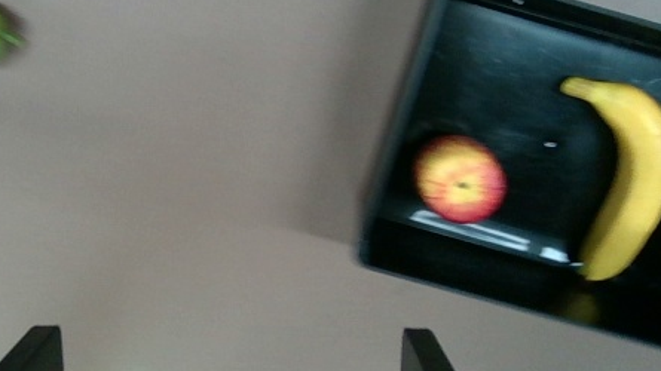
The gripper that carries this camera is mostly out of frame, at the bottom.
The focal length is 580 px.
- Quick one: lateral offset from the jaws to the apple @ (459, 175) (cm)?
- right 16.8 centimeters
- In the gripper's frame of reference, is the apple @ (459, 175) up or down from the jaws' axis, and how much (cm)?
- up 0.7 centimeters
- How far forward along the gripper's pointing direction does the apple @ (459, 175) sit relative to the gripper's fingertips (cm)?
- approx. 31.2 centimeters
